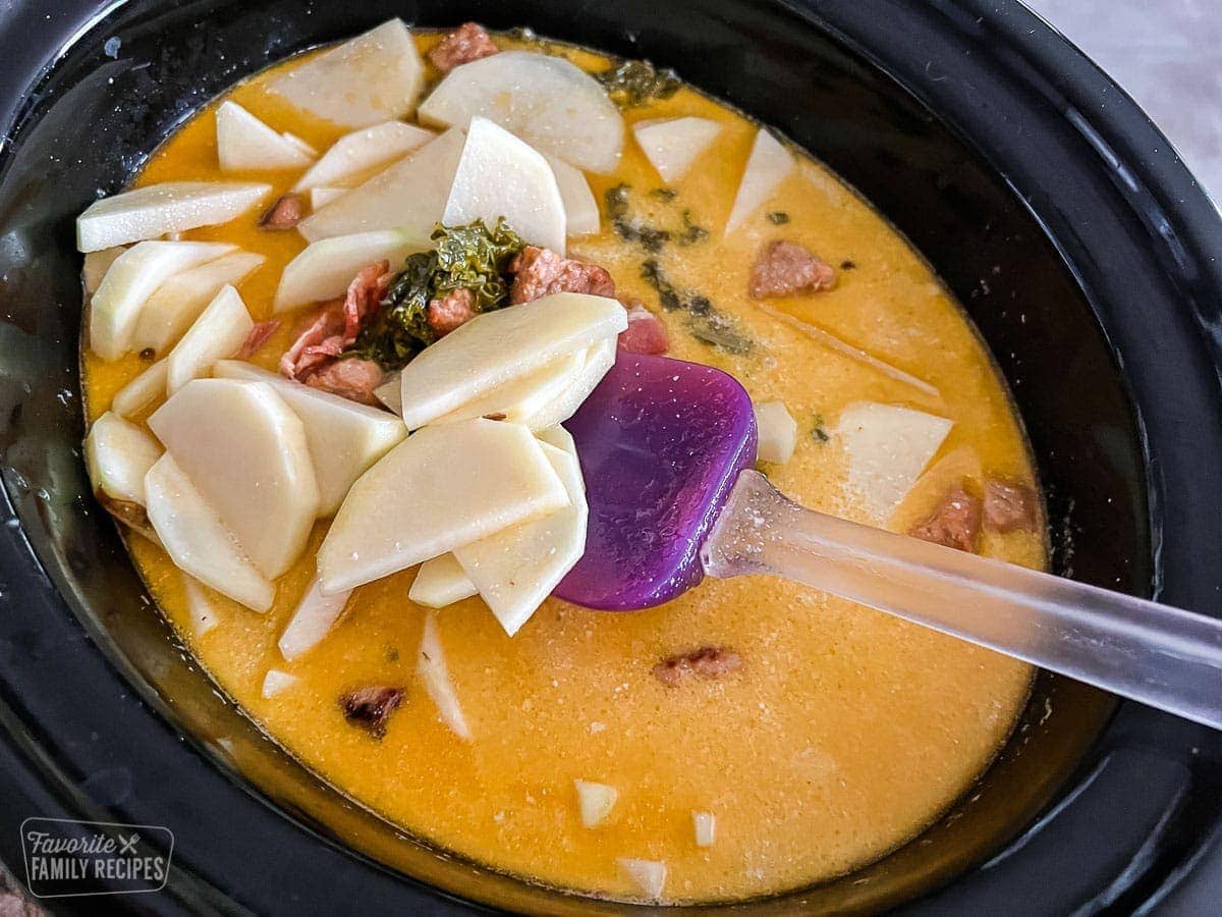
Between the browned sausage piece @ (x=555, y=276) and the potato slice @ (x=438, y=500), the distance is 7.8cm.
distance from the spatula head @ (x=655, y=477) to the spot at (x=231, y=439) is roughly 9.8cm
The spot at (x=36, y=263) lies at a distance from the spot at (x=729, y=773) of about 21.1cm.
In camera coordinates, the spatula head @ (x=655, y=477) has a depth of 33.3cm.
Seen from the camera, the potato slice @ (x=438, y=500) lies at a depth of 31.5cm.
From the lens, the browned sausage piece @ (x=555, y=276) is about 36.5cm away.
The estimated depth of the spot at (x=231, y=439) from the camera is 32.8cm.
